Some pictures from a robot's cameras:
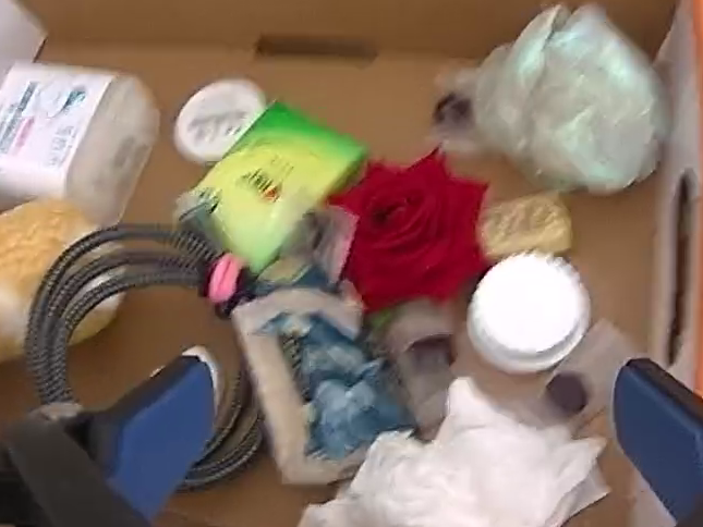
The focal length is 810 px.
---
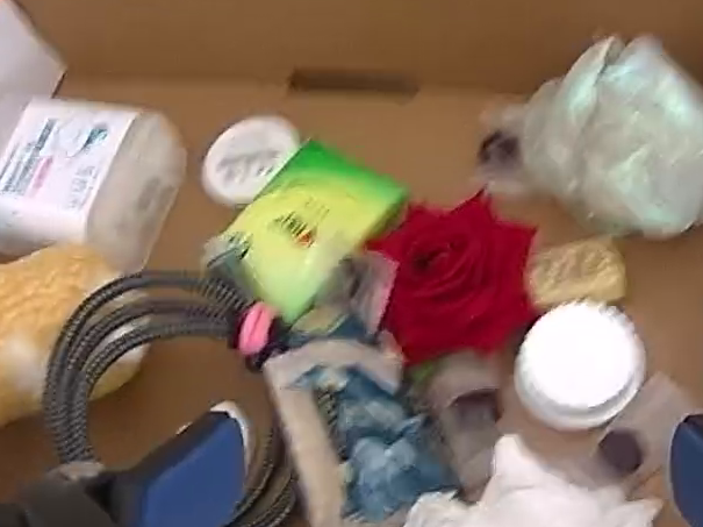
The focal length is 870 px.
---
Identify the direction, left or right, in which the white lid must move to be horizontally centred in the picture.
left
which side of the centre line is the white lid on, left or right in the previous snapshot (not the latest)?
right
